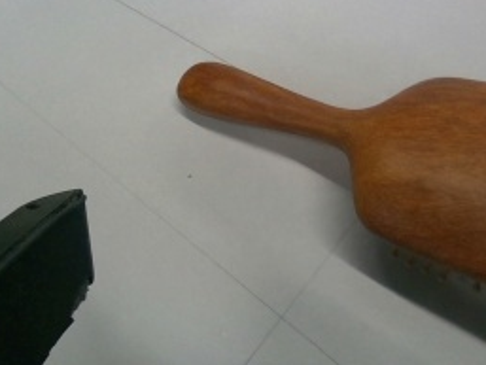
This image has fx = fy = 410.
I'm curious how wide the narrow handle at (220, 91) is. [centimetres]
2.3 cm
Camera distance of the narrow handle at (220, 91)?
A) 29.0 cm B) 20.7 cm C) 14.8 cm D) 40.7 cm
B
